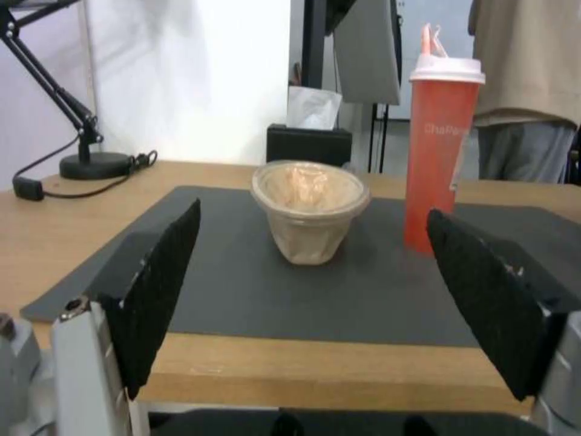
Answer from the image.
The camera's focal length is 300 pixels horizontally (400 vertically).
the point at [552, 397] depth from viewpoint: 7 cm
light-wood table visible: yes
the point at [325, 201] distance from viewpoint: 44 cm
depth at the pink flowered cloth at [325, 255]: no pink flowered cloth in view
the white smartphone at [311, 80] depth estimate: not in frame
